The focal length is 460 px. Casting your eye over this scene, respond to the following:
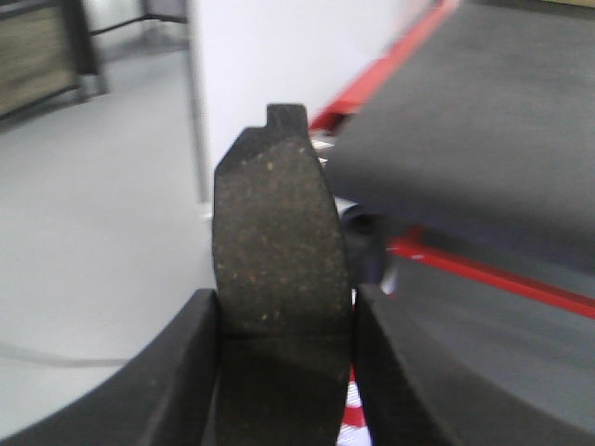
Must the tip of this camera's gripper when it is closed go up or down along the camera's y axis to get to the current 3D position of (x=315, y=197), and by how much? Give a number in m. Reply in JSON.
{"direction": "up", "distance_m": 0.032}

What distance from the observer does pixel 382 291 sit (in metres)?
0.111

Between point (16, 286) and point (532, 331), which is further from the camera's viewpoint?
point (16, 286)

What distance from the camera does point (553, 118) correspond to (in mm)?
744

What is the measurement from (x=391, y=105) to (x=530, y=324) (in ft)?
2.412

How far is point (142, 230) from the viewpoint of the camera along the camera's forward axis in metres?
1.733

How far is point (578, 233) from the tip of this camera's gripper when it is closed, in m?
0.567

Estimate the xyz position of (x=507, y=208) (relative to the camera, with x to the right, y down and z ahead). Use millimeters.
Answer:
(284, 6, 597)

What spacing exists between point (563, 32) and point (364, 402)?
1.256 meters

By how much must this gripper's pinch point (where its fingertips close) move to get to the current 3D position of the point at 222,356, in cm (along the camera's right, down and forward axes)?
(-2.3, 2.5, 4.6)

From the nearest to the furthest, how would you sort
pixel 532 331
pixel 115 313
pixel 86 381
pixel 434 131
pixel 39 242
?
pixel 434 131
pixel 532 331
pixel 86 381
pixel 115 313
pixel 39 242

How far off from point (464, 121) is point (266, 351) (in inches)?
28.09

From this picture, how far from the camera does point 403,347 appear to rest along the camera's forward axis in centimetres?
8.7

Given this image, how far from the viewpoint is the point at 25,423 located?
115.5cm

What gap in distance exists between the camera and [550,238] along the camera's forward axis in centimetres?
57.6

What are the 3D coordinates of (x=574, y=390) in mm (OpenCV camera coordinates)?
(644, 419, 1036)

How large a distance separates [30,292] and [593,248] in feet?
5.072

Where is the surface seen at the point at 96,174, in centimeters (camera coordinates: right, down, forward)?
(-84.4, -13.2, 205.0)

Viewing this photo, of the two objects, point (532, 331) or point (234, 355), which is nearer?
point (234, 355)

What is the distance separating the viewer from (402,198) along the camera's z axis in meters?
0.664

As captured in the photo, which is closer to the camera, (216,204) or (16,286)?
(216,204)

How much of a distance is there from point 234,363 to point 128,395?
0.043m

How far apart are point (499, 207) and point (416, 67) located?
41.9 centimetres

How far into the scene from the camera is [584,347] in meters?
1.108

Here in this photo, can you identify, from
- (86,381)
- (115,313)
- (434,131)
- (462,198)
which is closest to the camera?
(462,198)

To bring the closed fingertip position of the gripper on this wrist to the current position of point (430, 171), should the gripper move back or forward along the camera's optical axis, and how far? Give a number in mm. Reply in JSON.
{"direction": "forward", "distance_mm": 528}

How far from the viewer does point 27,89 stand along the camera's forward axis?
239.5 cm
